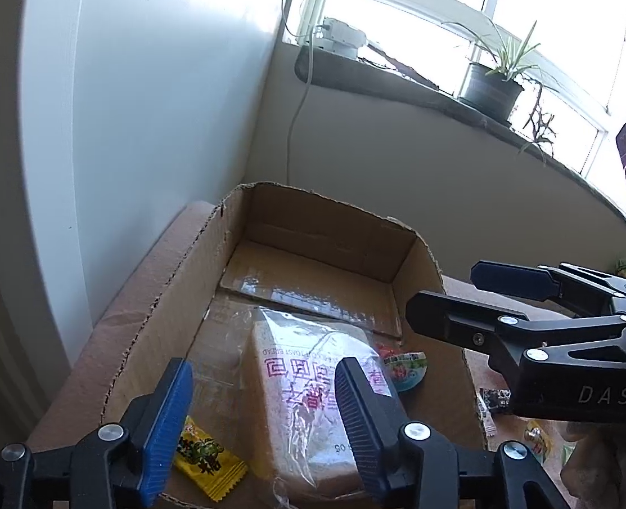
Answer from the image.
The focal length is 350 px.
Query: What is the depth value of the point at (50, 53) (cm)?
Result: The point at (50, 53) sits about 8.2 cm away.
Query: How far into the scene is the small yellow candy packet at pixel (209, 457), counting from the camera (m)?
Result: Approximately 0.140 m.
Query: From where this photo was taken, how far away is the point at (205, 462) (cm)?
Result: It's 13.7 cm away.
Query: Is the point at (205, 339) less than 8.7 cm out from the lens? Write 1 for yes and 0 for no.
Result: 0
